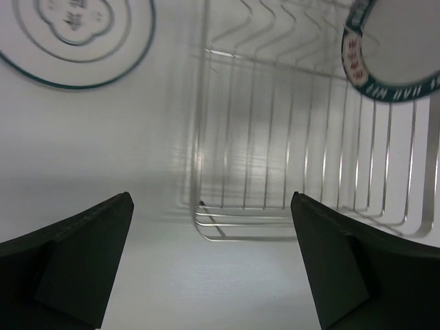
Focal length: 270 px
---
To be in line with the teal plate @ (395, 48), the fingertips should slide 22.5cm to the right.
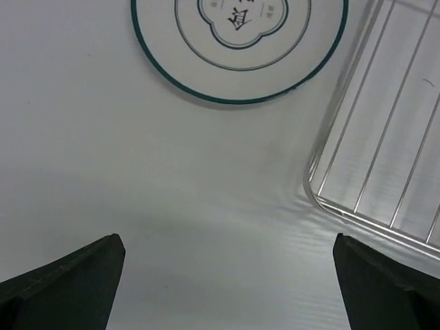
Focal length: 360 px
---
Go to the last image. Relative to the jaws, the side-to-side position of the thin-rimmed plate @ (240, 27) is 0.6cm to the right.
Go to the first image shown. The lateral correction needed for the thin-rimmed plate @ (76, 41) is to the left.
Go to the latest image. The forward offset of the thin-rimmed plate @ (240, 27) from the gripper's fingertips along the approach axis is 22.7cm.
